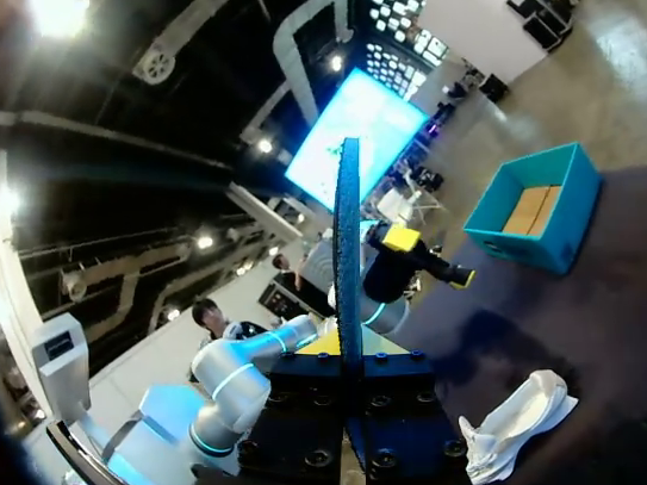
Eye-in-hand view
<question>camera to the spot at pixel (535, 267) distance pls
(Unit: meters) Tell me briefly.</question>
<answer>0.47 m, roughly.</answer>
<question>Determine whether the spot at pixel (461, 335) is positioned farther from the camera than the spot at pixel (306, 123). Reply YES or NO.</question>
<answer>NO.</answer>
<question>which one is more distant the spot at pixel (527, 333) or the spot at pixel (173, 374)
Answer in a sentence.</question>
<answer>The spot at pixel (173, 374) is further.</answer>
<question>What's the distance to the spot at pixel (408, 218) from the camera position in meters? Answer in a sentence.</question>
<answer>It's roughly 2.84 m from the lens.</answer>
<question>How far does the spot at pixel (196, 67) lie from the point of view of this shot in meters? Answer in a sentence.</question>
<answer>That's 3.31 m.</answer>
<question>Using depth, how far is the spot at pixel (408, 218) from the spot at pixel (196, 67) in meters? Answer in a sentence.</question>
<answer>It's about 4.48 m.</answer>
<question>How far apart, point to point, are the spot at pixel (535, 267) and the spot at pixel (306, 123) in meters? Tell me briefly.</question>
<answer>Best guess: 7.62 m.</answer>
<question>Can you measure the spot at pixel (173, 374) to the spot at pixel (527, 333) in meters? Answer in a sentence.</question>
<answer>My estimate is 3.74 m.</answer>
